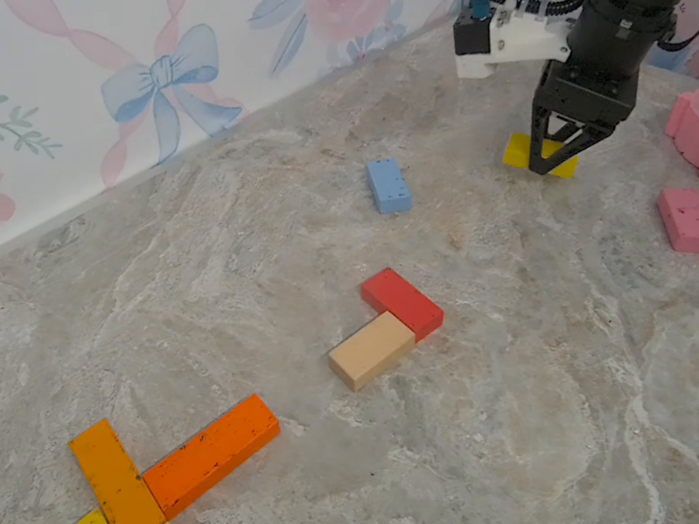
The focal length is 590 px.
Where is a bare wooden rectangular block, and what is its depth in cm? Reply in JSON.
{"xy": [380, 343], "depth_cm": 42.4}
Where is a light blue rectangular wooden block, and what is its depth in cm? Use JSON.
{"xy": [392, 197], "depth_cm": 53.8}
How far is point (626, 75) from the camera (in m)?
0.456
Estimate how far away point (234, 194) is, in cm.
58.8
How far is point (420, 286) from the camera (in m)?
0.477
